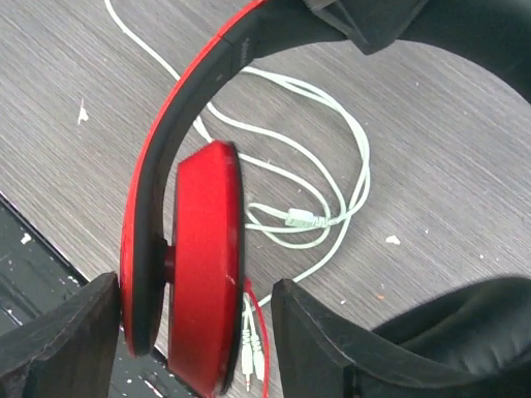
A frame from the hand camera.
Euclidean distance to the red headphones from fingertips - 147 millimetres
